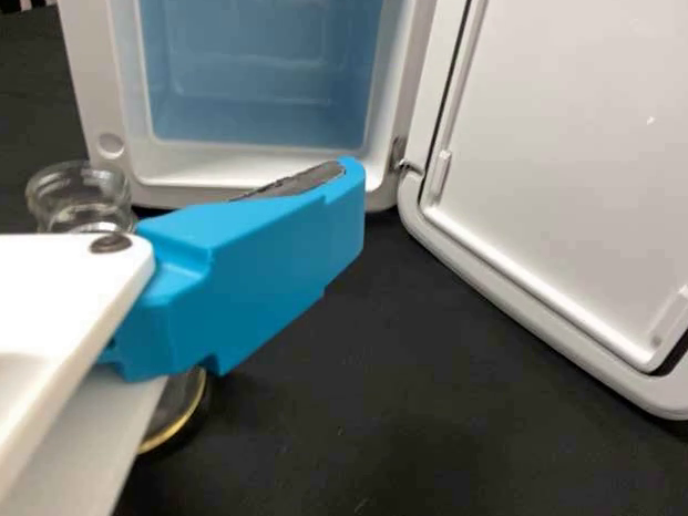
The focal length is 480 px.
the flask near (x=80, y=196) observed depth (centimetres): 19.0
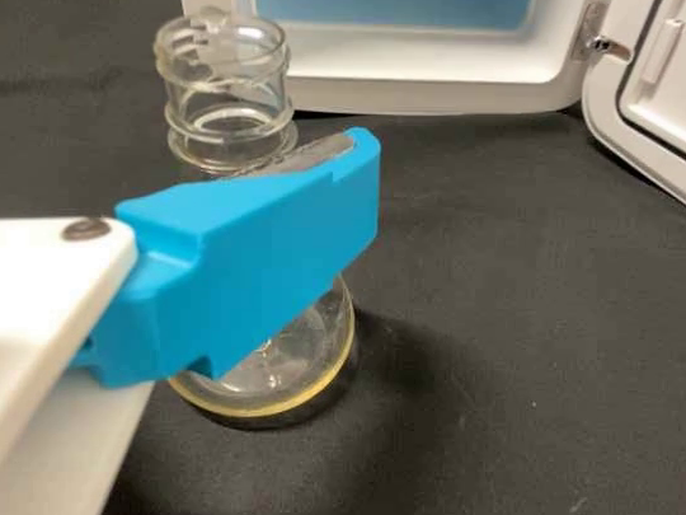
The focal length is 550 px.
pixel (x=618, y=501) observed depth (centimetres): 19.7
